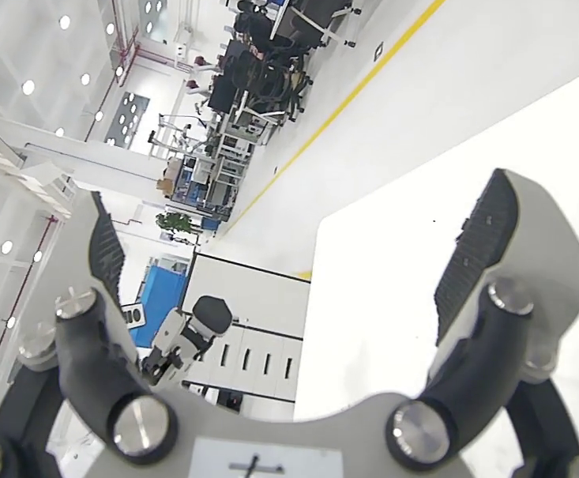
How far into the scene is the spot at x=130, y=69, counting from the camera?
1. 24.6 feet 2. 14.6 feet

1

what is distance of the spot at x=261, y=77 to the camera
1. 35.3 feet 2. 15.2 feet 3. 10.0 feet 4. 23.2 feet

2

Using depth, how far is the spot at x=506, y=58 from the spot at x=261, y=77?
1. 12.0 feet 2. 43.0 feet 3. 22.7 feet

1

